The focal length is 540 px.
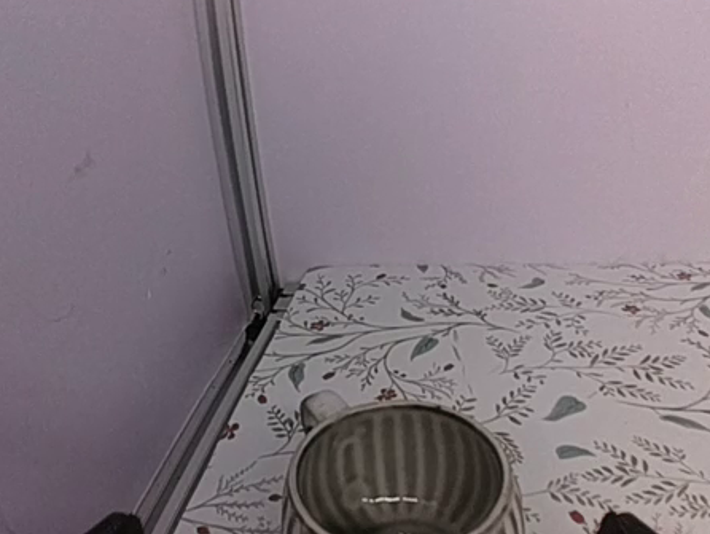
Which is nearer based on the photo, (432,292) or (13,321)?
(13,321)

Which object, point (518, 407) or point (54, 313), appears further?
point (518, 407)

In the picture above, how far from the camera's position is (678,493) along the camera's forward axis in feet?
0.80

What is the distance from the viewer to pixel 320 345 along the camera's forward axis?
0.41 meters

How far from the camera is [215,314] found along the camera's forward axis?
0.47 meters

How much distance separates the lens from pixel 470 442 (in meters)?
0.21

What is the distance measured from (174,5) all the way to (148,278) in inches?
8.50

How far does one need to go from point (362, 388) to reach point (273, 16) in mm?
322

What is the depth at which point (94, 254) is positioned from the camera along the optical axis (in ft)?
1.01

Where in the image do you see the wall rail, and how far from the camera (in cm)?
(222, 107), 46.1 cm

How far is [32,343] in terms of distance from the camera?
9.89 inches

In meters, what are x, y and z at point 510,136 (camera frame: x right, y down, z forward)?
(0.136, -0.115, 0.456)

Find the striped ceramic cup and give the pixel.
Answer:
(401, 518)

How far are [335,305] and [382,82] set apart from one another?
0.20m

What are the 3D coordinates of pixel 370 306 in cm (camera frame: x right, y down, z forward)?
(1.3, 3.4, 46.1)

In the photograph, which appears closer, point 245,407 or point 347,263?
point 245,407

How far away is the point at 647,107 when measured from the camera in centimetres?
41.9

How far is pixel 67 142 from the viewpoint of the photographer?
0.28 meters

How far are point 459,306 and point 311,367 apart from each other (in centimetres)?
13.8
